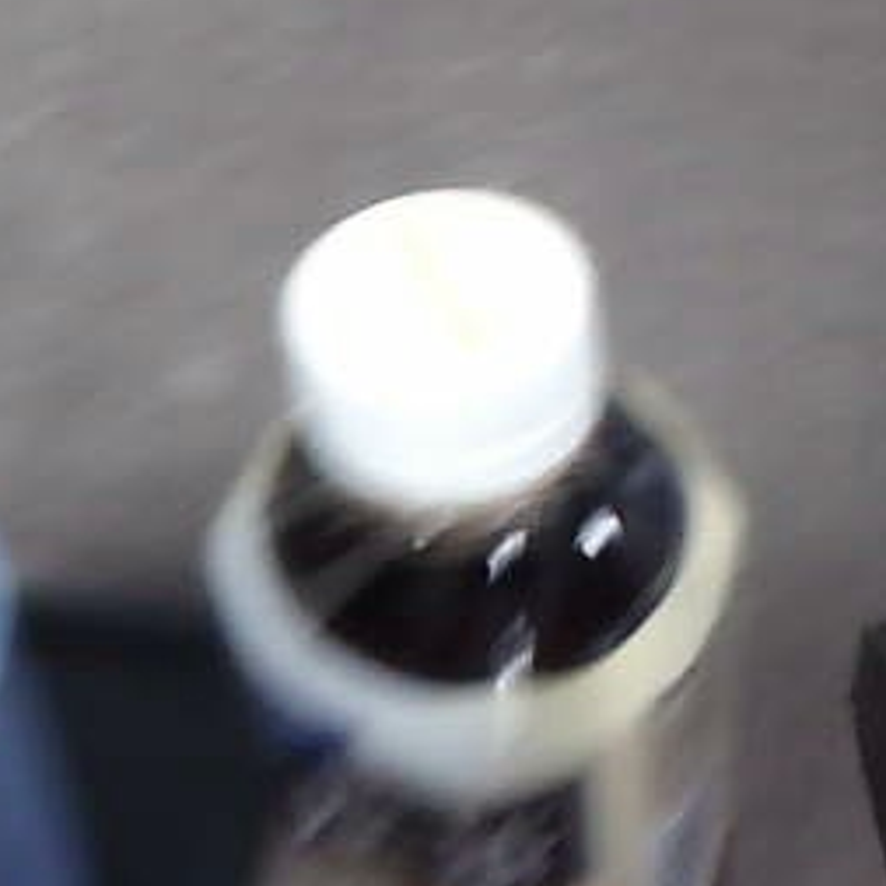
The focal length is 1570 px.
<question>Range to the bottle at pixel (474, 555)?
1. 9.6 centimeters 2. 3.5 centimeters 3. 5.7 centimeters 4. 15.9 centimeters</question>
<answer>4. 15.9 centimeters</answer>
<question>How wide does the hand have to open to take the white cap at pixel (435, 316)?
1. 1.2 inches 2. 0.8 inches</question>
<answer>1. 1.2 inches</answer>
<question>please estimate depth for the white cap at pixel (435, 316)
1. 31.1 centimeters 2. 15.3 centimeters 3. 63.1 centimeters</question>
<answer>2. 15.3 centimeters</answer>
